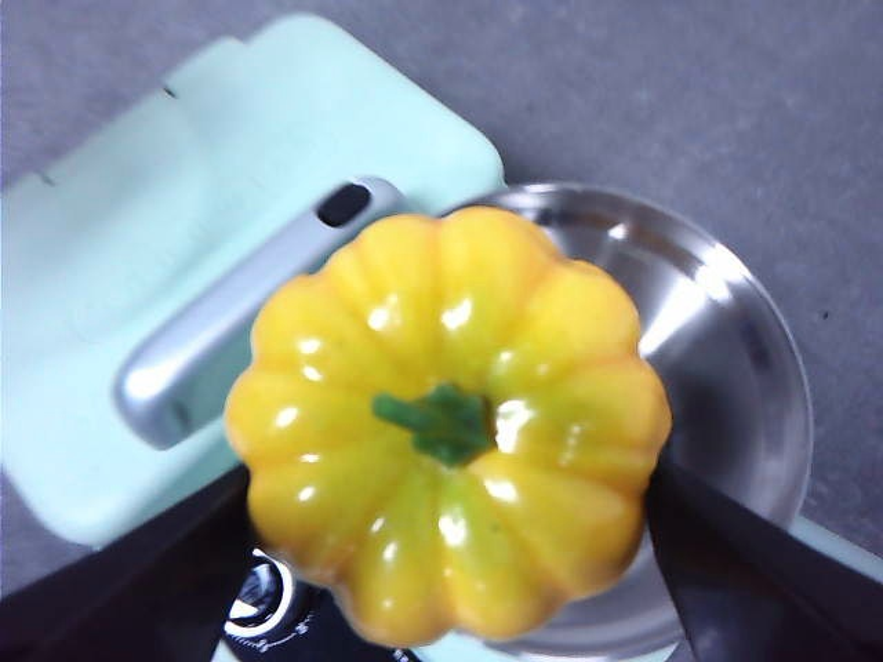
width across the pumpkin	7.1 cm.
